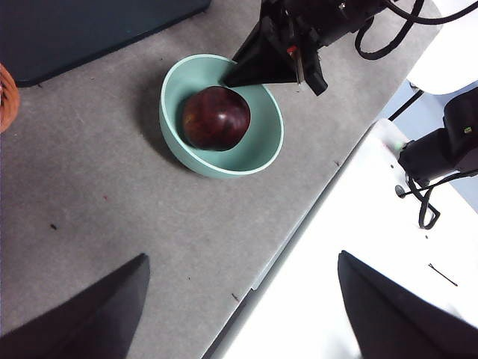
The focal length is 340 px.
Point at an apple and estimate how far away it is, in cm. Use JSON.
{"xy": [216, 115], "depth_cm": 29.2}
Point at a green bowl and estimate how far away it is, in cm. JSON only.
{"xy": [196, 72], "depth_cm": 32.7}
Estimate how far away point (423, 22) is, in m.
0.280
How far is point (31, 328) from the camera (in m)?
0.076
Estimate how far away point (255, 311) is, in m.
0.308
